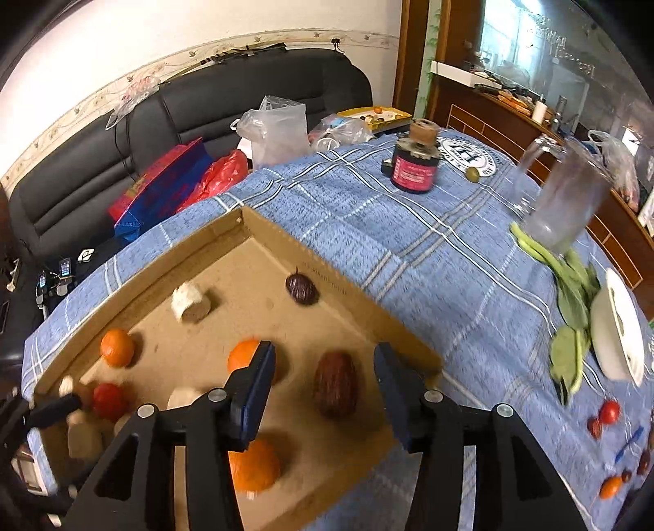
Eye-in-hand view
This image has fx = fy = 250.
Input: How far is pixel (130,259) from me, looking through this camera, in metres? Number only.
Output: 0.207
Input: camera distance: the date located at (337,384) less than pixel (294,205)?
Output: Yes
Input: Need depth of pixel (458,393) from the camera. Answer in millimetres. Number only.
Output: 151
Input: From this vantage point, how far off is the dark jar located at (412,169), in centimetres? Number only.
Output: 25.3
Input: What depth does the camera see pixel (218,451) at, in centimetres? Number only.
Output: 5.1
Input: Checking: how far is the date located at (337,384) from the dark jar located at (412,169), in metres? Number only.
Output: 0.240
